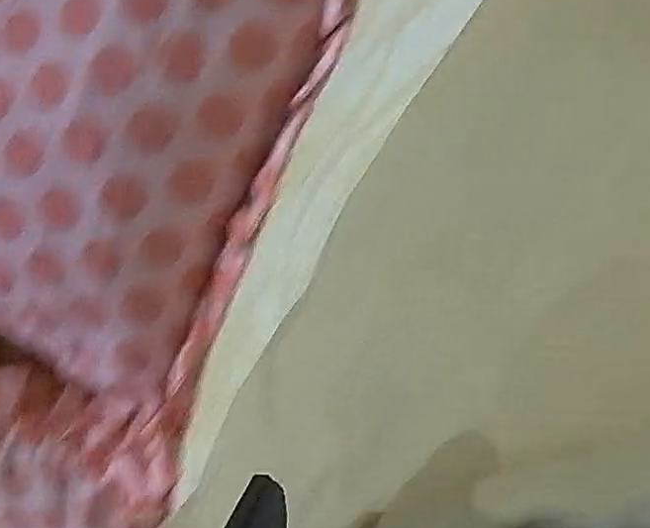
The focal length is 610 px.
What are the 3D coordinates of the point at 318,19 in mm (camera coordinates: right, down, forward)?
(-8, -137, 324)

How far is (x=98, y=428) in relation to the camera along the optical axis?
493mm

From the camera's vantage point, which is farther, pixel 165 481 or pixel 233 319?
pixel 165 481

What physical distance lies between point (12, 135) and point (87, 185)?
60 millimetres

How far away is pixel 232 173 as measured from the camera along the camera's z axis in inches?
13.85

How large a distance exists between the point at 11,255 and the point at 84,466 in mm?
211

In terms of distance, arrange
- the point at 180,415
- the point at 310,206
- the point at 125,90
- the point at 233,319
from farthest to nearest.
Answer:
the point at 180,415 > the point at 233,319 > the point at 125,90 > the point at 310,206

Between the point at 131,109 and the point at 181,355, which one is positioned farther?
the point at 181,355

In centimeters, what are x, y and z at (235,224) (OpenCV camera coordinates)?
(-5.4, -2.4, 36.7)

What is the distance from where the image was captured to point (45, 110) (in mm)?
323

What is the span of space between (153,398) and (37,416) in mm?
169

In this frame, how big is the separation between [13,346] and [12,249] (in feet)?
0.69

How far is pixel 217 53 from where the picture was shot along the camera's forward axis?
32.0 centimetres

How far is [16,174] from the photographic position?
1.103ft

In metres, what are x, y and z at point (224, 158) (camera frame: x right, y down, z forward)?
(-0.059, -0.061, 0.346)

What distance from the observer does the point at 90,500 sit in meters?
0.47

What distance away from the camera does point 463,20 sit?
19.8cm

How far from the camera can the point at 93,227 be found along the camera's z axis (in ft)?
1.15

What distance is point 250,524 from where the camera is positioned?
3.76 inches

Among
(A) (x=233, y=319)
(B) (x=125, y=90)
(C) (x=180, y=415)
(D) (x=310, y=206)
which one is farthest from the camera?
(C) (x=180, y=415)

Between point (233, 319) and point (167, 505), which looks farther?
point (167, 505)

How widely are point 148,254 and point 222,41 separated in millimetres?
132

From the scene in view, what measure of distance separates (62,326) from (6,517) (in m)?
0.23
